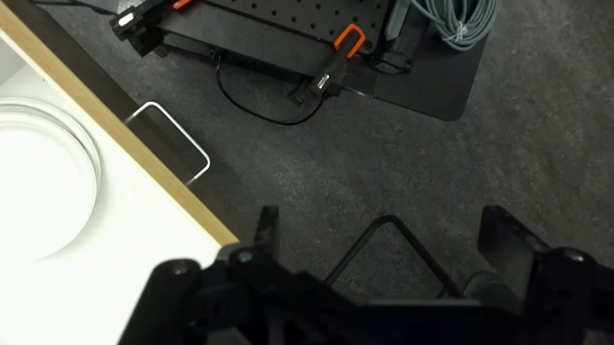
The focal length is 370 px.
Can you tell if the drawer located at (136,278) is closer to the camera than the point at (370,278)? Answer: Yes.
I want to know how far the point at (446,287) is from the camera. (in m) Number only. Answer: 0.88
Is the point at (370,159) farther from the camera than the point at (551,232), or is it the other way around? Answer: point at (551,232)
Let me know the depth of the point at (475,184). (in m) Number only. Answer: 1.34
What depth does the camera see the point at (373,186) at? (in m) Number only. Answer: 1.26
How far off is the point at (82,339) from whoever took this picture? (in m) Number only. Answer: 0.51
How much distance lies between the drawer located at (136,278) and the point at (370,278), point to point? (in m) Number only. Answer: 0.96
